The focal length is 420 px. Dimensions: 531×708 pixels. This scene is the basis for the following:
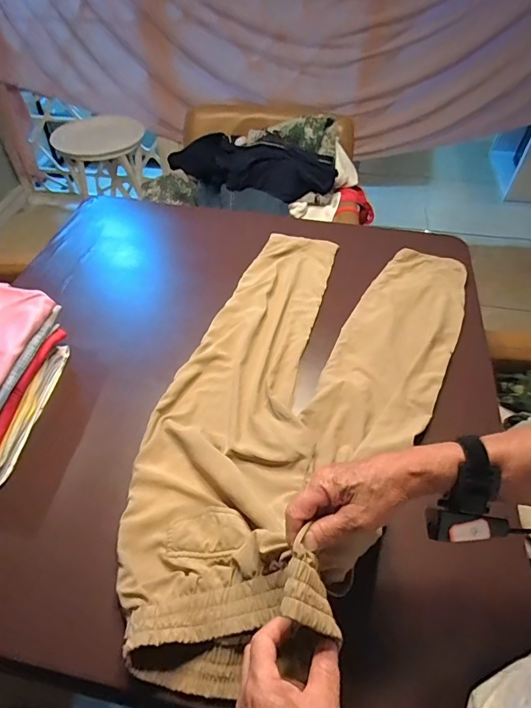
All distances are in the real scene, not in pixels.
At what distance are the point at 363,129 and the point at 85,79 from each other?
140.1cm

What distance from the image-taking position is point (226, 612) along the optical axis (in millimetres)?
476

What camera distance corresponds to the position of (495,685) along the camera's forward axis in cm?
38.2

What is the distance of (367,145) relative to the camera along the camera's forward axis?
7.294ft

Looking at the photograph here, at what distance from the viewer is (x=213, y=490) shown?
60.4 cm

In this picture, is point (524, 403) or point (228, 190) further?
point (228, 190)

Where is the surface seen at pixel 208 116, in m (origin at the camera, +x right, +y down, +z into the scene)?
(-0.205, -0.850, 1.531)

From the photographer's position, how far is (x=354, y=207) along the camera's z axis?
1408mm

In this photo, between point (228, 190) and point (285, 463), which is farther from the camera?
point (228, 190)

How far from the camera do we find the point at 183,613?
1.587 feet

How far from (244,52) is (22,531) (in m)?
2.096

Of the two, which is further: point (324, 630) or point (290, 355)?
point (290, 355)

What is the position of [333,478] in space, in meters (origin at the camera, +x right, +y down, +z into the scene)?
(0.066, 0.122, 0.412)

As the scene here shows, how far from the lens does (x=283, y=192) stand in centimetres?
134.6

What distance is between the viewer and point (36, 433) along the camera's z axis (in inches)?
27.11

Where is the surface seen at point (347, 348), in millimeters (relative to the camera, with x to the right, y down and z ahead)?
(150, -9, 782)

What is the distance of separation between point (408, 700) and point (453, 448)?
0.328m

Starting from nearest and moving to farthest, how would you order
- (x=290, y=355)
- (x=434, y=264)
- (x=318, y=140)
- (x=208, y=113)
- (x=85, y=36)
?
1. (x=290, y=355)
2. (x=434, y=264)
3. (x=318, y=140)
4. (x=208, y=113)
5. (x=85, y=36)

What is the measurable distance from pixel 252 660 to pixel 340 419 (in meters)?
0.371

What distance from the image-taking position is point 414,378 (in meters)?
0.724

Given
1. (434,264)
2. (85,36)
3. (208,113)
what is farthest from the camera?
(85,36)

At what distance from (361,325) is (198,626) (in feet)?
1.855

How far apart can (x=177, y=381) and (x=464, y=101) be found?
2069mm
